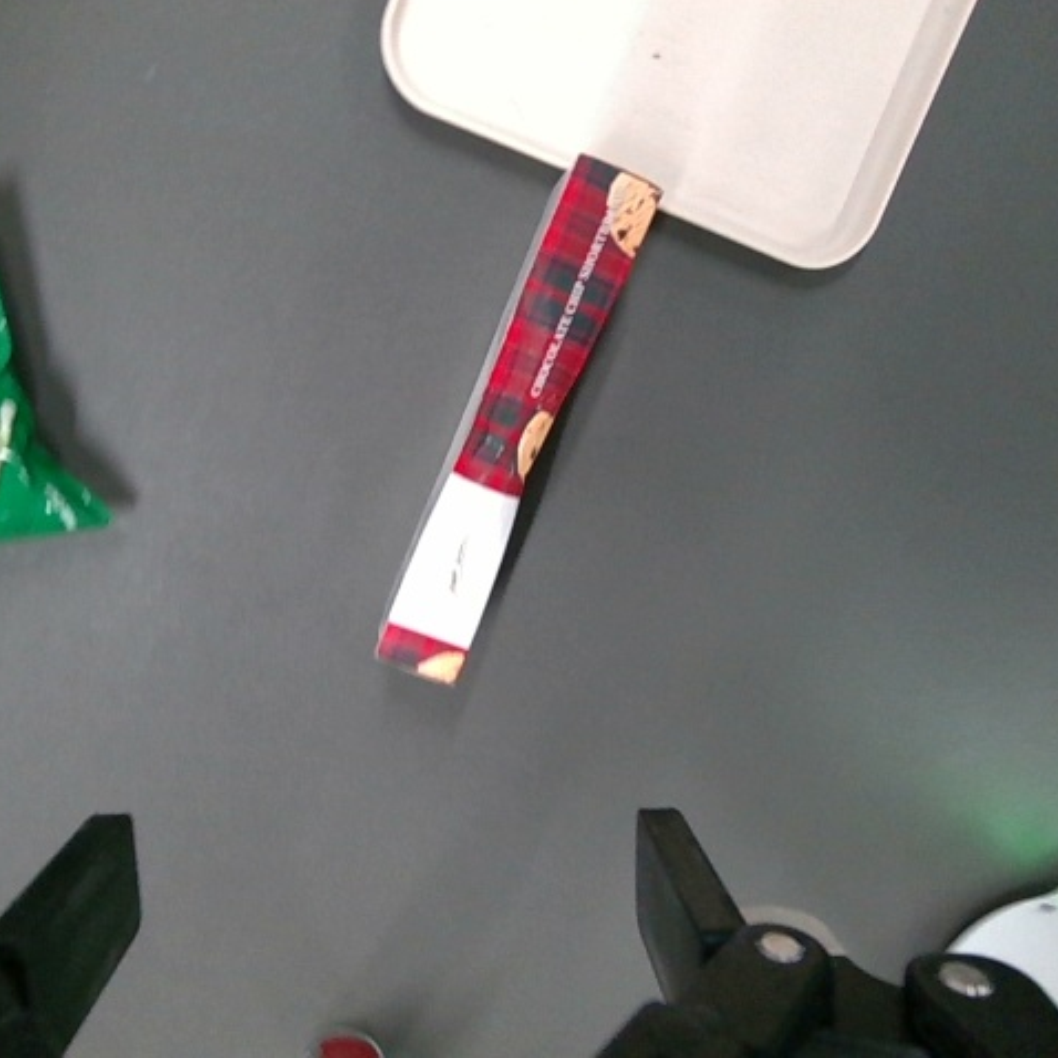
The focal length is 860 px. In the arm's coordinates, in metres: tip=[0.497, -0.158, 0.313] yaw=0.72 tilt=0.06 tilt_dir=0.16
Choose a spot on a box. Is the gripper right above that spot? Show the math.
Box: at (519, 430)
Spot straight below the gripper: (386, 524)
Error right in the picture ≈ 0.058 m
Error up in the picture ≈ 0.056 m
Picture right, in the arm's axes = (cos(yaw), sin(yaw)) = (cos(0.72), sin(0.72)) = (0.752, 0.659)
Picture up, in the arm's axes = (-sin(yaw), cos(yaw)) = (-0.659, 0.752)
Move = error right × picture right + error up × picture up = 0.058 × (0.752, 0.659) + 0.056 × (-0.659, 0.752) = (0.007, 0.080) m
New position = tip + move = (0.497, -0.158) + (0.007, 0.080) = (0.504, -0.078) m
Length of the move = √(0.007² + 0.080²) = 0.080 m
Lined up (within 0.02 m)? 0.080 ≥ 0.02, so no
